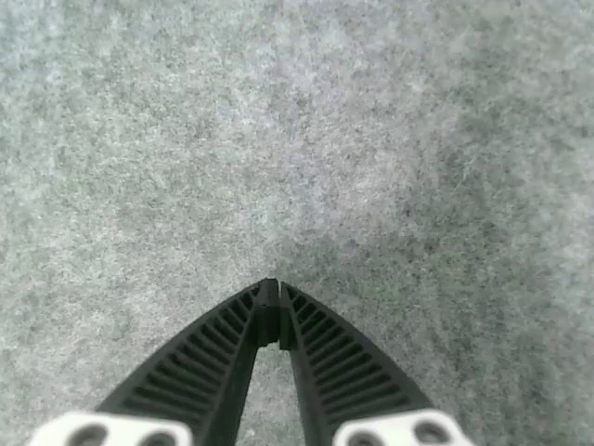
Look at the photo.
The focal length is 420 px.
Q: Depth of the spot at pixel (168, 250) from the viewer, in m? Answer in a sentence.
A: It's roughly 0.138 meters from the lens.
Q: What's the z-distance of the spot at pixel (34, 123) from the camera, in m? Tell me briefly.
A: Estimated at 0.146 meters.
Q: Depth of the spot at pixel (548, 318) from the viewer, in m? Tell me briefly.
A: 0.127 meters, roughly.
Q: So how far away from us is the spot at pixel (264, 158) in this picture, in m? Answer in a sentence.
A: The camera is 0.139 meters from the spot at pixel (264, 158).
